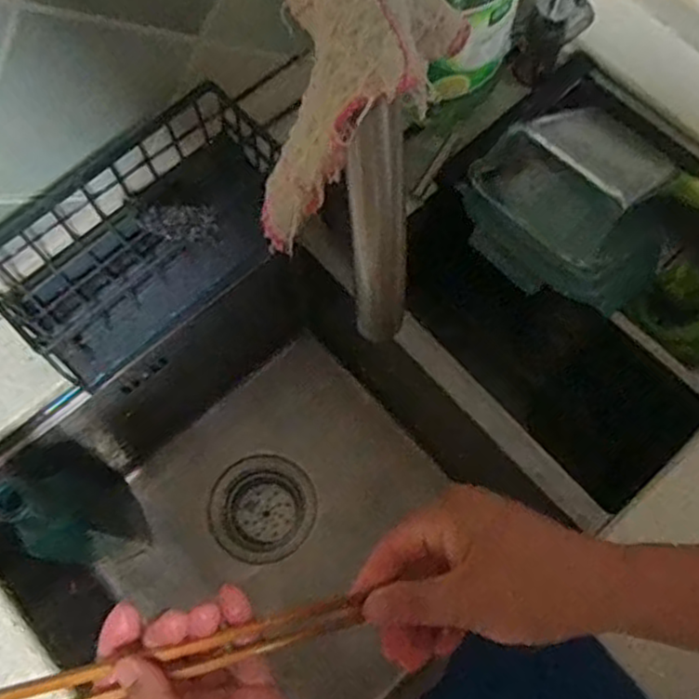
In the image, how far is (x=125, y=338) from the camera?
1.953ft

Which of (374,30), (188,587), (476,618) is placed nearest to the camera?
(374,30)

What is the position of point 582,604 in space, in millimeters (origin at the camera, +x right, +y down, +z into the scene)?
(121, 132, 371)

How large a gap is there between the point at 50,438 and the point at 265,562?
0.820ft

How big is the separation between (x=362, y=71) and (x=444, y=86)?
15.26 inches

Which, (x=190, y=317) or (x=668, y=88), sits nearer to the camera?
(x=190, y=317)

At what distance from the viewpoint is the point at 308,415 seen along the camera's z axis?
2.602ft

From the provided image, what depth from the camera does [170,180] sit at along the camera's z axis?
1.978 ft

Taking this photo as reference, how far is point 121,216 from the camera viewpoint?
589 mm

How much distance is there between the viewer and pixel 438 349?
0.609 metres

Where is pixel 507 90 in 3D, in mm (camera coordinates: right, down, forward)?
(156, -254, 708)

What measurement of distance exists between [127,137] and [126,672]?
1.304 feet

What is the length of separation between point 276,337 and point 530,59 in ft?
1.249

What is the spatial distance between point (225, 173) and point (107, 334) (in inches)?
6.50

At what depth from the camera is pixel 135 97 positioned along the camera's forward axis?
0.572 m

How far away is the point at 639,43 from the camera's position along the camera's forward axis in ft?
2.401

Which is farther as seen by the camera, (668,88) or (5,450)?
(668,88)

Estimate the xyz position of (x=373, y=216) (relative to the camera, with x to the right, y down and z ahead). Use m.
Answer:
(0.010, -0.054, 0.295)

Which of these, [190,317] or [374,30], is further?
[190,317]

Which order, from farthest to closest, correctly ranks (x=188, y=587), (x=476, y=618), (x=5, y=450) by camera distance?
(x=188, y=587) > (x=5, y=450) > (x=476, y=618)

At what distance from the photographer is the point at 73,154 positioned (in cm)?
57.0

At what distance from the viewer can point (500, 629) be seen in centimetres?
37.6
